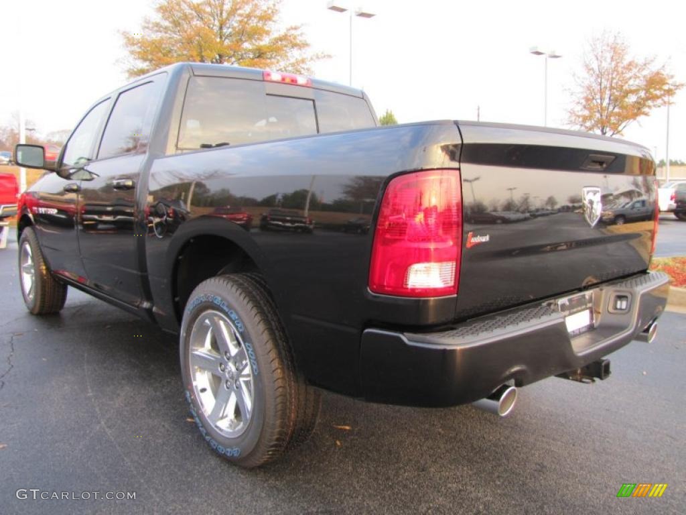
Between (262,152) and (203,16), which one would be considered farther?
(203,16)

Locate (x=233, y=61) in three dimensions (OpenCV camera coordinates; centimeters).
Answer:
(-376, -673, 1803)

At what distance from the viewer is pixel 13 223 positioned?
14.8 meters

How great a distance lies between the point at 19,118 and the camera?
1609 cm

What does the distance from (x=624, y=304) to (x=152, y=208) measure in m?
2.52

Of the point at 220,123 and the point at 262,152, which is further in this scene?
the point at 220,123

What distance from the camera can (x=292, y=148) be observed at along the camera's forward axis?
7.27 feet

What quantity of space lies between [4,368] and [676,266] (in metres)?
7.60

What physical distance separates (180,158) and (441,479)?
81.4 inches

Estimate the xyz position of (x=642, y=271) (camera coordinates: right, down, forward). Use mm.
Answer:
(1698, 82, 2975)

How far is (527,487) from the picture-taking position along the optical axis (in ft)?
7.66

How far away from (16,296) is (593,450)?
611 cm

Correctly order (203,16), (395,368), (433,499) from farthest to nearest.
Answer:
(203,16), (433,499), (395,368)

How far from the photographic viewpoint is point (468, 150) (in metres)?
1.85

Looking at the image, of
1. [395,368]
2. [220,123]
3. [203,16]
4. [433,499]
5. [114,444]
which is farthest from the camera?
[203,16]

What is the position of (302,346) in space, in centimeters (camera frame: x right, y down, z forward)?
(-16, 36, 211)

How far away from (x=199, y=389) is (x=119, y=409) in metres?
0.69

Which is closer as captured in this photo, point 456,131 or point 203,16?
point 456,131

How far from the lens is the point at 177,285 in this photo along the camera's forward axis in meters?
2.90

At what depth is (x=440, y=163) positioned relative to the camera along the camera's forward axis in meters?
1.79

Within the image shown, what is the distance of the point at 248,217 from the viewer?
2295 millimetres

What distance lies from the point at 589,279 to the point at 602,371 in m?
0.43

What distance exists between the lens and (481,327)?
1.91 metres
